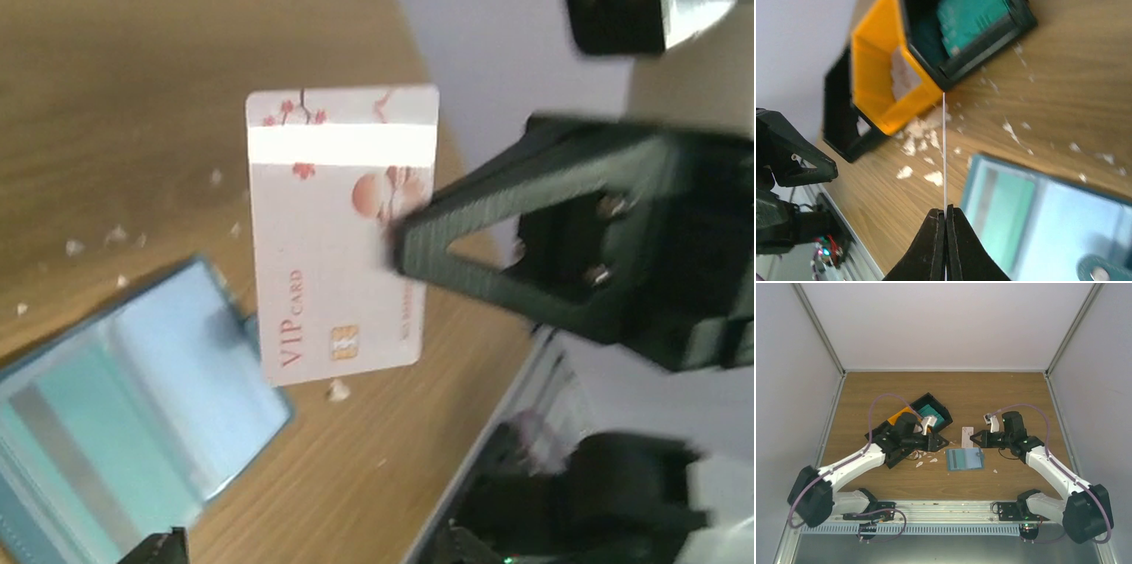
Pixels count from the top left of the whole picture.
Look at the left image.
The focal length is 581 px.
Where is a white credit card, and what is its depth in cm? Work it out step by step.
Position in the image: (344, 236)
Opposite edges: (340, 89), (353, 373)
Size in the image = sqrt((353 - 340)^2 + (373 - 89)^2) = 284 px
True size ≈ 8.3 cm
Depth = focal length * true size / size in the image = 581 * 8.3 / 284 = 17.0 cm
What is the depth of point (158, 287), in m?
0.272
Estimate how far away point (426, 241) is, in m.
0.166
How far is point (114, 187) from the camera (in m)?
0.277
